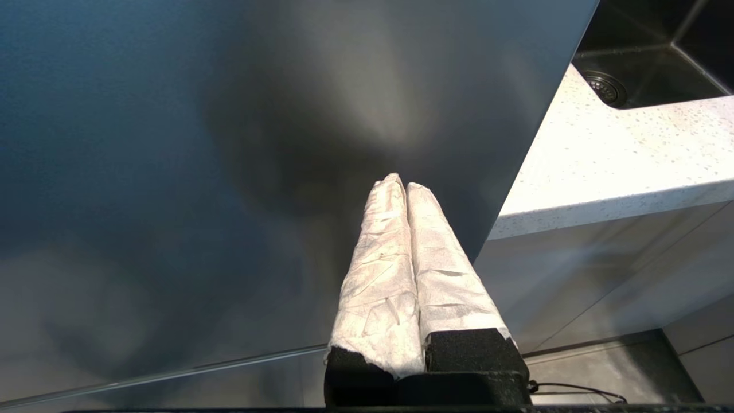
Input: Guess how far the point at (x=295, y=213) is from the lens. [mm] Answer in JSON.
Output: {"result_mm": 166}
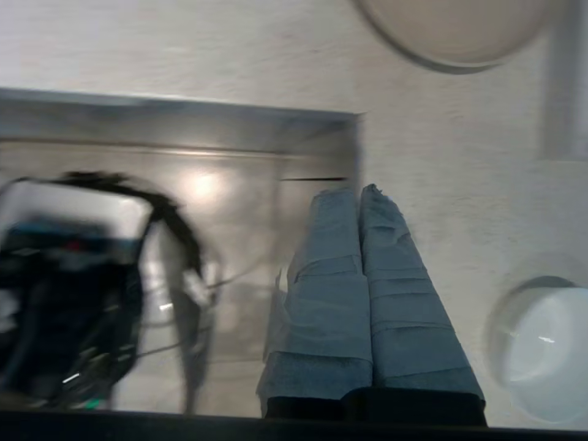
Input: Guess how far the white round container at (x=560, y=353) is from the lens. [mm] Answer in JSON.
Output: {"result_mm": 365}
